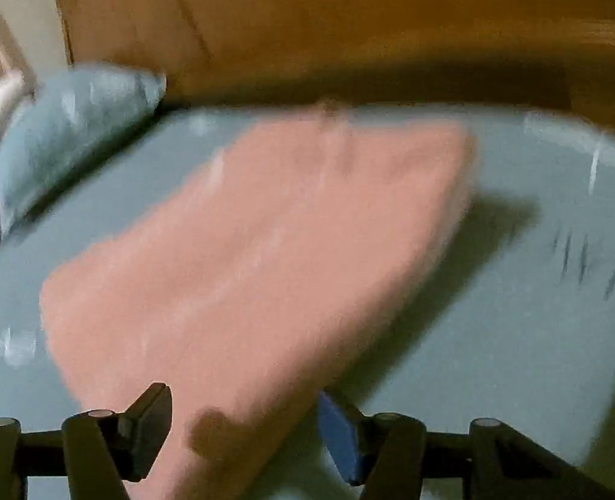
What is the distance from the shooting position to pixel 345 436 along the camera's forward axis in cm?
10.0

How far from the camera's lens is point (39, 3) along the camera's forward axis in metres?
1.736

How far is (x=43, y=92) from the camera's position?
2.708 ft

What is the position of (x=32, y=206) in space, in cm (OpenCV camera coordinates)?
(-54.1, -9.8, 77.9)

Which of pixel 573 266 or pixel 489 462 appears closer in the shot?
pixel 489 462

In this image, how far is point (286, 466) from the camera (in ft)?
0.542

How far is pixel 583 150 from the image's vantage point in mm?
244

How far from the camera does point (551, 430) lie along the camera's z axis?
136 mm

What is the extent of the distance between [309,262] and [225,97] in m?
0.506

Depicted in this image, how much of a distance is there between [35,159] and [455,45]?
751 mm

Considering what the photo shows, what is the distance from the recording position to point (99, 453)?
7.2 centimetres

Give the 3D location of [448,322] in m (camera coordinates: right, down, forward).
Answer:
(0.064, 0.031, 0.195)

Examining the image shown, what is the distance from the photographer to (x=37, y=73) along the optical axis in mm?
2020

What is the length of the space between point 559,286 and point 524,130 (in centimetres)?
15.2

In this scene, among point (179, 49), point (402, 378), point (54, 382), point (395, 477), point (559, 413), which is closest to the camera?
point (395, 477)

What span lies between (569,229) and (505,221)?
0.123ft

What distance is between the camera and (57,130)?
2.468 ft

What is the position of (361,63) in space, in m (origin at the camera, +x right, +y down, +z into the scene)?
(0.055, -0.176, 0.402)

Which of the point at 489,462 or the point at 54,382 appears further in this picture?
the point at 54,382

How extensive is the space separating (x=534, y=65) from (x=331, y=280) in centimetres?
22.9

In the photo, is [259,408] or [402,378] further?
[402,378]

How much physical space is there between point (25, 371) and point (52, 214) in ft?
1.578

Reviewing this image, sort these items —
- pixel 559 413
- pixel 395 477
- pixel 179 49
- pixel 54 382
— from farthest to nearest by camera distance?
1. pixel 179 49
2. pixel 54 382
3. pixel 559 413
4. pixel 395 477
